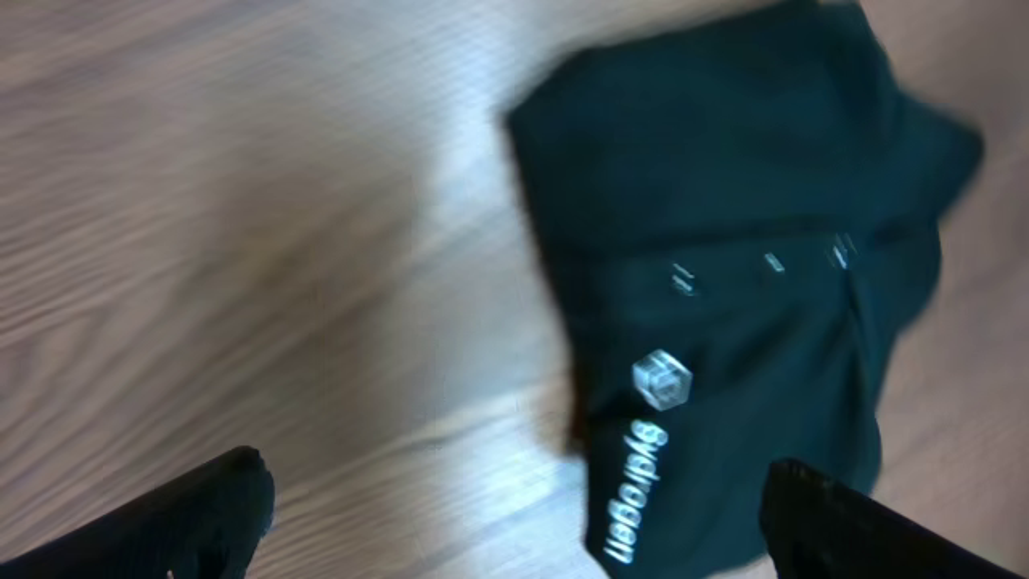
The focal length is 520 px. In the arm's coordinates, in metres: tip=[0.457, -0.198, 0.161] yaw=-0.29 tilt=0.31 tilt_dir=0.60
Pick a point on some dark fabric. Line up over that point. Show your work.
Dark fabric: pixel (727, 143)
Where the gripper would land: (448, 286)
Gap right in the image: about 0.134 m
Gap up in the image: about 0.069 m
Image right, in the arm's axes = (cos(yaw), sin(yaw)) = (cos(-0.29), sin(-0.29)) = (0.958, -0.286)
Image up, in the arm's axes = (-sin(yaw), cos(yaw)) = (0.286, 0.958)
Move = gap right * image right + gap up * image up = 0.134 * (0.958, -0.286) + 0.069 * (0.286, 0.958) = (0.148, 0.028) m
New position = tip + move = (0.457, -0.198) + (0.148, 0.028) = (0.605, -0.170) m
Distance to move = sqrt(0.148^2 + 0.028^2) = 0.151 m
Already lined up (within 0.02 m)? 0.151 >= 0.02, so no
